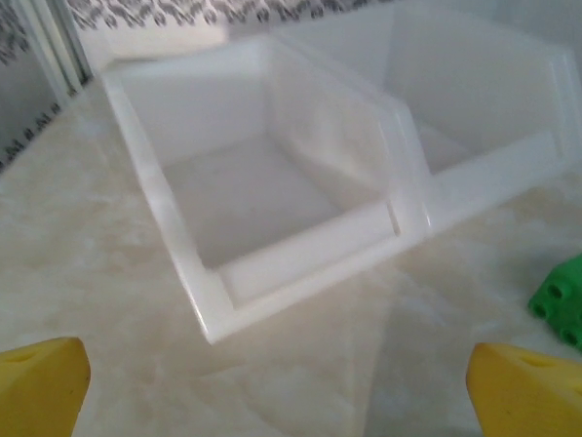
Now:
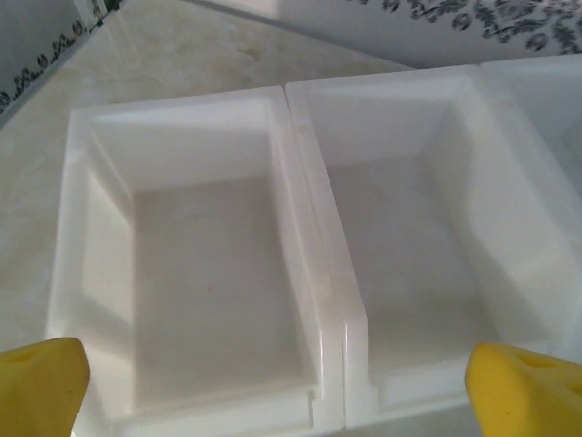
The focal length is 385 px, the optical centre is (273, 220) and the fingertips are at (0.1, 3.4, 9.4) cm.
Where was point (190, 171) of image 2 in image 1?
[202, 133]
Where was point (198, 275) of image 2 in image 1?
[238, 204]
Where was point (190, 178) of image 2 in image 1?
[202, 143]
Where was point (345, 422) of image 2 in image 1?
[427, 222]
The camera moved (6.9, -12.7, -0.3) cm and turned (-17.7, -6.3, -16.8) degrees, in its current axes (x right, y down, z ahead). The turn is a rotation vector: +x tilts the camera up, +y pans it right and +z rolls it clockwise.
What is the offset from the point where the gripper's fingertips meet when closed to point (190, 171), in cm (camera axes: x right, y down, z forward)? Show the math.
Match in image 1: (202, 133)
Lens distortion: small
Corrected for the turn = (202, 133) rotated by (17.7, 6.3, 16.8) degrees = (289, -16)
Disparity in y = -16 - 171 = -187 px
Pixels from centre = -16 - 220 = -236 px
Depth = (focal length * move down - pixels from centre * move ahead) / disparity = (385 * (-12.7) - (-236) * (-0.3)) / (-187) = (-4889.5 - 70.8) / (-187) = -4960.3 / (-187) = 26.5 cm
Right of the camera = (x - centre x) * depth / focal length = (190 - 273) * 26.5 / 385 = -5.7 cm
Down from the camera = (y - centre y) * depth / focal length = (171 - 220) * 26.5 / 385 = -3.4 cm
Offset = (right, down, depth) - fingertips = (-5.7, -3.4, 26.5) - (0.1, 3.4, 9.4) = (-5.8, -6.8, 17.1) cm
Would closing now pinch that exact spot? no
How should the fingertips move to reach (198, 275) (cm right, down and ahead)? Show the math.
Match in image 1: (238, 204)
Lens distortion: small
Corrected for the turn = (238, 204) rotated by (17.7, 6.3, 16.8) degrees = (304, 77)
Disparity in y = 77 - 275 = -198 px
Pixels from centre = 77 - 220 = -143 px
Depth = (focal length * move down - pixels from centre * move ahead) / disparity = (385 * (-12.7) - (-143) * (-0.3)) / (-198) = (-4889.5 - 42.9) / (-198) = -4932.4 / (-198) = 24.9 cm
Right of the camera = (x - centre x) * depth / focal length = (198 - 273) * 24.9 / 385 = -4.9 cm
Down from the camera = (y - centre y) * depth / focal length = (275 - 220) * 24.9 / 385 = 3.6 cm
Offset = (right, down, depth) - fingertips = (-4.9, 3.6, 24.9) - (0.1, 3.4, 9.4) = (-5.0, 0.2, 15.5) cm
Would closing now pinch that exact spot? no
